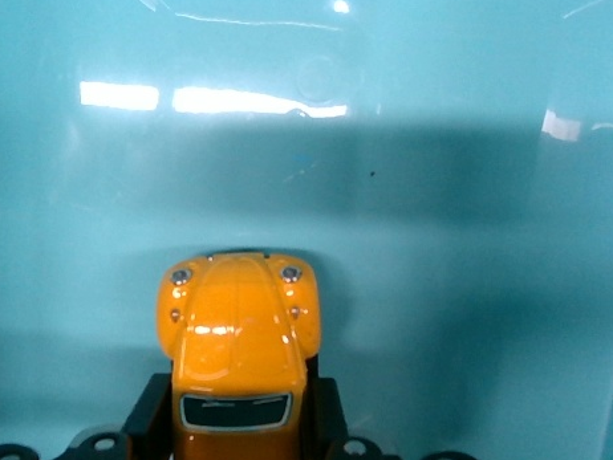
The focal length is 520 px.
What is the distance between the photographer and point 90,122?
166mm

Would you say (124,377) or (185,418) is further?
(124,377)

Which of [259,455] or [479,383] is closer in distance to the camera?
[259,455]

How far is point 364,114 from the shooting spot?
0.167m

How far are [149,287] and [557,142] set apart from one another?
5.66 inches

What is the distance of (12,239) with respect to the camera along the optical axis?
173 millimetres

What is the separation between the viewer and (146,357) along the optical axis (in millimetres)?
181

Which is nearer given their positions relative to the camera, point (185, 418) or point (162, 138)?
point (185, 418)

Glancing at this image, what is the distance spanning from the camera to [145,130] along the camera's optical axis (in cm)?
16.7

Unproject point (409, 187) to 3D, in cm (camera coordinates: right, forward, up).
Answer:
(3.4, 17.2, 1.4)

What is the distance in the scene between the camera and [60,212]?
0.171 m

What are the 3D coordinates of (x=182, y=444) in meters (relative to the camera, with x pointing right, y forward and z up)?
(-0.032, 0.129, -0.055)

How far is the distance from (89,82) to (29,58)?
2.1cm

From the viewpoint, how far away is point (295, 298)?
5.65 inches

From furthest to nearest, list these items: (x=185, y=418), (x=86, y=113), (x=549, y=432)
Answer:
(x=549, y=432) → (x=86, y=113) → (x=185, y=418)

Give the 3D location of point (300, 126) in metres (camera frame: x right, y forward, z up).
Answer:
(-0.002, 0.167, 0.034)

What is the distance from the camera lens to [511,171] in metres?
0.171

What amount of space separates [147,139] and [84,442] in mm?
95

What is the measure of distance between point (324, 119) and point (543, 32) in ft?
0.237

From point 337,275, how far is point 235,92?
0.070m

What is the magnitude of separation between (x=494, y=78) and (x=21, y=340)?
18.4 cm

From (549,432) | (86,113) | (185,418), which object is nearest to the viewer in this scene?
(185,418)

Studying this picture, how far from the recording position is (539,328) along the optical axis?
0.181m
